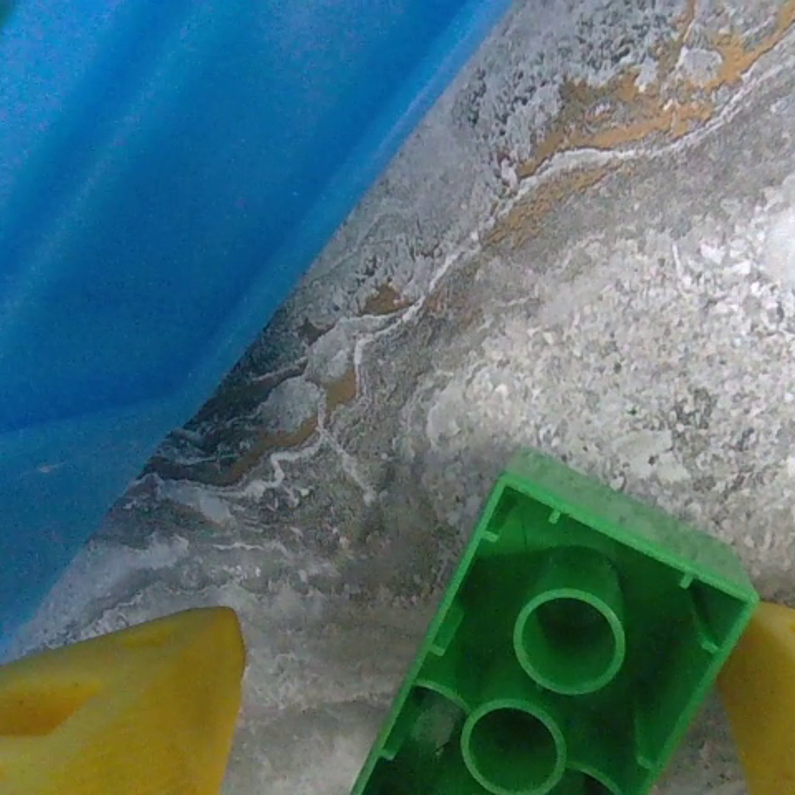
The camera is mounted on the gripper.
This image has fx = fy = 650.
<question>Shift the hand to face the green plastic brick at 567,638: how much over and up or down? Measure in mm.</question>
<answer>right 13 / up 3</answer>
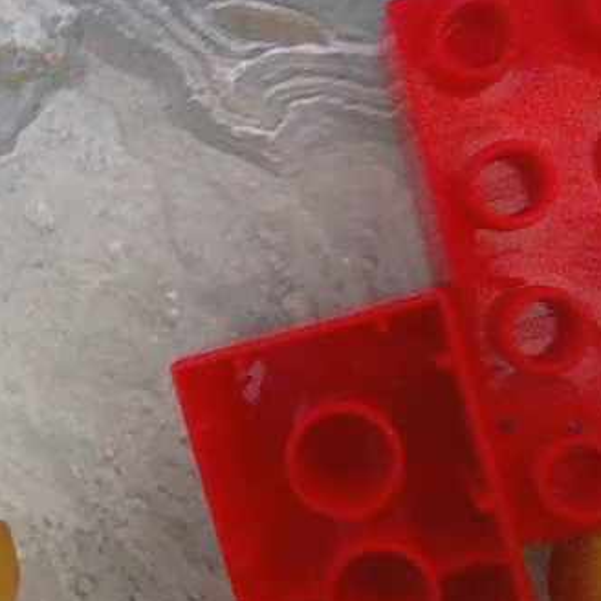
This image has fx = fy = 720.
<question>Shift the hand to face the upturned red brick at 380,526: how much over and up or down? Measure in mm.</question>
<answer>right 11 / up 12</answer>
